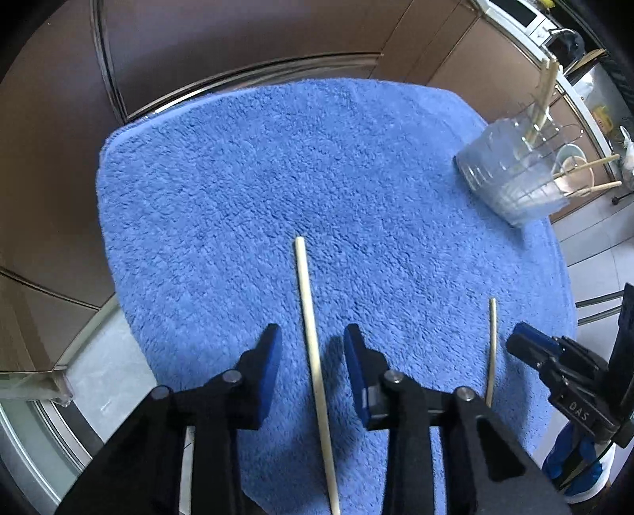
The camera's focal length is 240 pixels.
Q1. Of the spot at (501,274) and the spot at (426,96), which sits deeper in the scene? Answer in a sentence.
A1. Between the spot at (501,274) and the spot at (426,96), the more distant from the lens is the spot at (426,96).

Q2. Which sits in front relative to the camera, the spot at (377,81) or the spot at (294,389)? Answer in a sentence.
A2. Between the spot at (377,81) and the spot at (294,389), the one that comes first in depth is the spot at (294,389).

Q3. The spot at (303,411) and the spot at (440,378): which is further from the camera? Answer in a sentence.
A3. Comparing the spot at (440,378) and the spot at (303,411), the more distant object is the spot at (440,378).

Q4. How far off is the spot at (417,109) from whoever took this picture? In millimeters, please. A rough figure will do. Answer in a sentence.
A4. The spot at (417,109) appears at a camera distance of 245 mm.

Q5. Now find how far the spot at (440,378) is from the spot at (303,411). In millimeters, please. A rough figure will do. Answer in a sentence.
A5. Measured point to point, the spot at (303,411) and the spot at (440,378) are 101 mm apart.

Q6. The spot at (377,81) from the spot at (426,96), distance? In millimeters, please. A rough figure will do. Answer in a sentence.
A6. The direct distance between the spot at (377,81) and the spot at (426,96) works out to 98 mm.

